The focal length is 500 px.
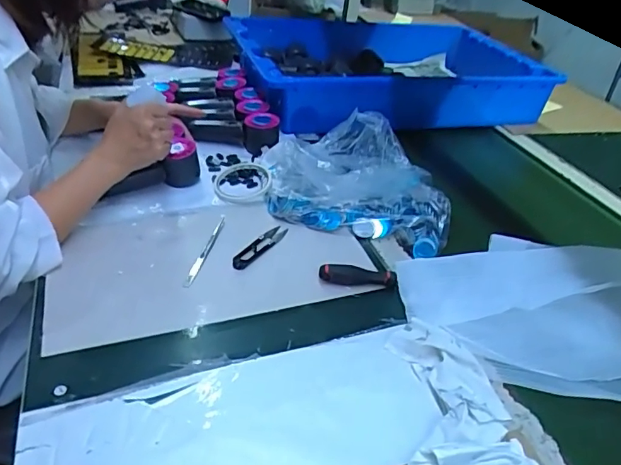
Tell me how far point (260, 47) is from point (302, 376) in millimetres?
845

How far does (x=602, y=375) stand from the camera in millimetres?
528

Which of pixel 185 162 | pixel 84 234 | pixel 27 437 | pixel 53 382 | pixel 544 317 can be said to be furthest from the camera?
pixel 185 162

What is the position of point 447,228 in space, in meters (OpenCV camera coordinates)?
(0.191, -0.006, 0.704)

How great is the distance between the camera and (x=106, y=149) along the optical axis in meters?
0.648

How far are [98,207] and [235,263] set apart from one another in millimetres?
222

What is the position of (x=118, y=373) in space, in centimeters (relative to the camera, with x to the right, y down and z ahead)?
(-18.1, 13.3, 47.2)

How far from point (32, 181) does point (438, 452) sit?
0.547 m

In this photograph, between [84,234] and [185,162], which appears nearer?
[84,234]

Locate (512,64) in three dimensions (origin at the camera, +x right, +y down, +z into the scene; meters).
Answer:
(0.463, -0.384, 1.159)

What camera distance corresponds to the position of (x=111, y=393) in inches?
17.75

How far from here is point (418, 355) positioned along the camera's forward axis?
1.678 feet

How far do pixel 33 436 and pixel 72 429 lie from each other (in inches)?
1.17

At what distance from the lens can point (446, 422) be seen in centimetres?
43.9

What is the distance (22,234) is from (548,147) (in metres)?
1.007

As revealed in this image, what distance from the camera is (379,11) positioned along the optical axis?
2049 mm

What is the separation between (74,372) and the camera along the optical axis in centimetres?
46.9

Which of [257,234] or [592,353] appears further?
[257,234]

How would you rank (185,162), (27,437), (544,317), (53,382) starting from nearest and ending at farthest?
(27,437) → (53,382) → (544,317) → (185,162)

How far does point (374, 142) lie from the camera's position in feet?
2.540

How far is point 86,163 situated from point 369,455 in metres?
0.496

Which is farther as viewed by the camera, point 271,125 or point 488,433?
point 271,125

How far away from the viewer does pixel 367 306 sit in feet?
1.881
